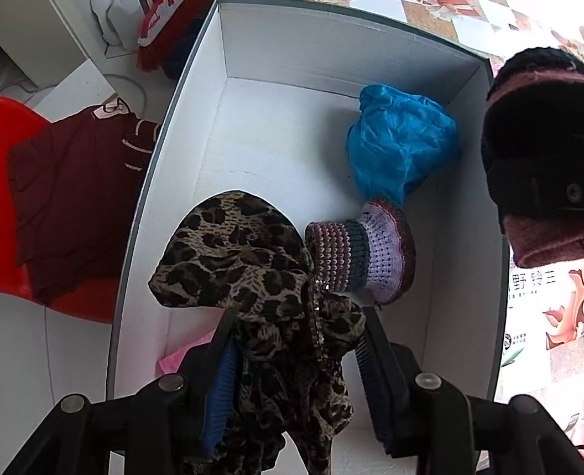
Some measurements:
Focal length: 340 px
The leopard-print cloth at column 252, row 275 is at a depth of 92mm.
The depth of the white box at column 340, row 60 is 241mm.
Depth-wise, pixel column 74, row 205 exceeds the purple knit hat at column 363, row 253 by 265mm.
